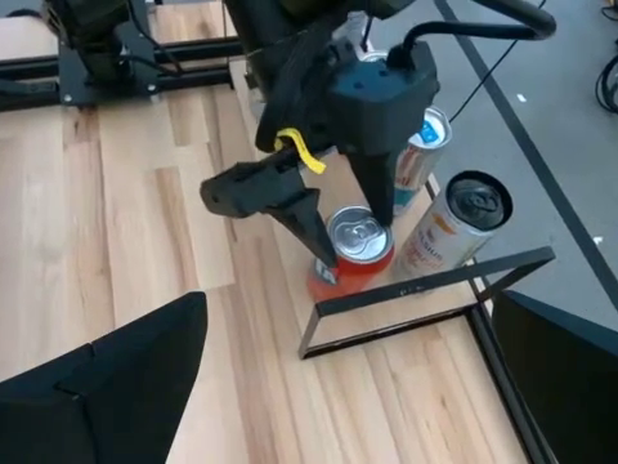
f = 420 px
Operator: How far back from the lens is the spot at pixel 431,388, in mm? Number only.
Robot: 455
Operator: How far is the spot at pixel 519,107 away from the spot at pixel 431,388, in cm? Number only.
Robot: 179.3
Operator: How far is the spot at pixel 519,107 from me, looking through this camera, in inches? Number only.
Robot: 73.6
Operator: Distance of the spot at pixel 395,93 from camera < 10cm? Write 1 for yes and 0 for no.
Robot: 0
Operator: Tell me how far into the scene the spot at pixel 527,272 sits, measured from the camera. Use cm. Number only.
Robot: 36.0
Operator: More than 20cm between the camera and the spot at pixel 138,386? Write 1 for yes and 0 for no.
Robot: 0
